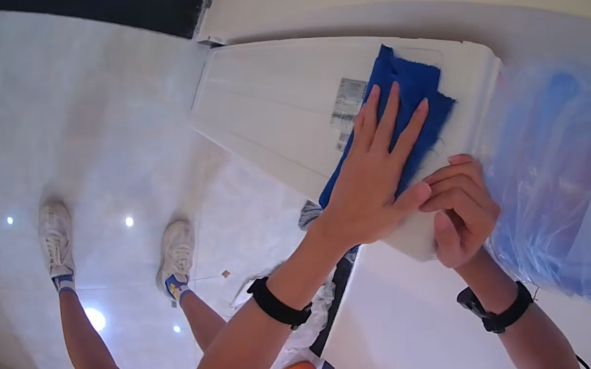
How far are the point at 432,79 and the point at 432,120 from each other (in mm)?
45

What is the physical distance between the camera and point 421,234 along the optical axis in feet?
0.925

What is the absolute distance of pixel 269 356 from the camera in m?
0.307

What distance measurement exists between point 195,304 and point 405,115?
0.776m

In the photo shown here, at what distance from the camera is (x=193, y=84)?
2.618 ft

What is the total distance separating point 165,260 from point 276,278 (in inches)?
27.64

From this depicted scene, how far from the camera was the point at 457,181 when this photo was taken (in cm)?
24.6

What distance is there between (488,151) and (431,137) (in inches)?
2.47

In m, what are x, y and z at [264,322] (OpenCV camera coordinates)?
(-0.036, 0.150, 0.299)

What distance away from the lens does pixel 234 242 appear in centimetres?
109.4

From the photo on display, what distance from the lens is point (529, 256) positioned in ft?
0.707

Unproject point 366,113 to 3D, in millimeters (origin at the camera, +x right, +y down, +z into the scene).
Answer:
(80, -79, 322)

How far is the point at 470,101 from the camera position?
0.251 metres

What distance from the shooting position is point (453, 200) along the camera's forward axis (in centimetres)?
23.7

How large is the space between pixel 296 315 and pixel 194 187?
704 millimetres

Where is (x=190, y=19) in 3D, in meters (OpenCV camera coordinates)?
(-0.306, -0.451, 0.699)

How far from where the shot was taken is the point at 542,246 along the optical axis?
7.93 inches
